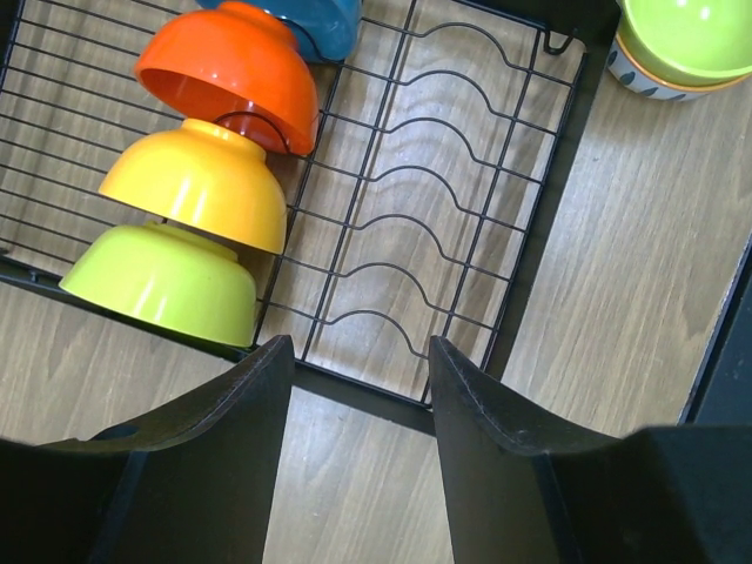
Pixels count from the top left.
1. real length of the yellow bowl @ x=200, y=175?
9.1 cm
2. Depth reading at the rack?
34.4 cm
